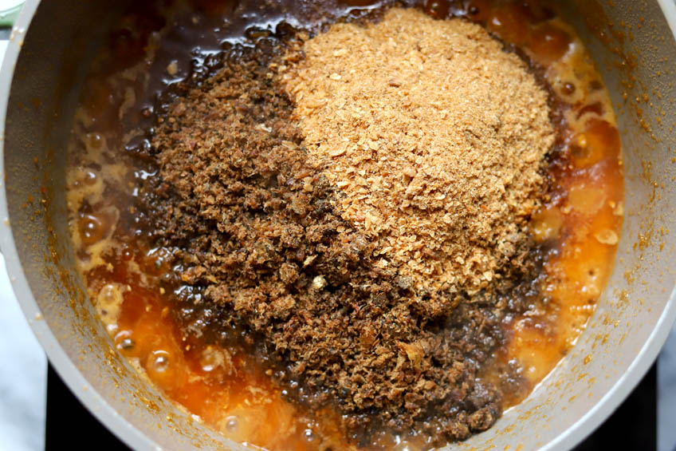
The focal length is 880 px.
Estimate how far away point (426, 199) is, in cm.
31.6
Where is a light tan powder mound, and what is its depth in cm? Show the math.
Position in the image: (426, 140)
Opposite edges: (350, 25), (505, 260)
Size in the image = sqrt((505 - 350)^2 + (260 - 25)^2) = 282 px
Real size: about 10.5 cm
Depth = focal length * real size / size in the image = 880 * 10.5 / 282 = 32.8 cm
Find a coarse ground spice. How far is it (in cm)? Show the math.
Position in the image: (330, 259)
Opposite edges: (164, 112), (499, 400)
Size in the image = sqrt((499 - 164)^2 + (400 - 112)^2) = 442 px
Real size: about 16.5 cm
Depth = focal length * real size / size in the image = 880 * 16.5 / 442 = 32.9 cm
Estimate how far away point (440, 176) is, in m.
0.32
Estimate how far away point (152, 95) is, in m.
0.35
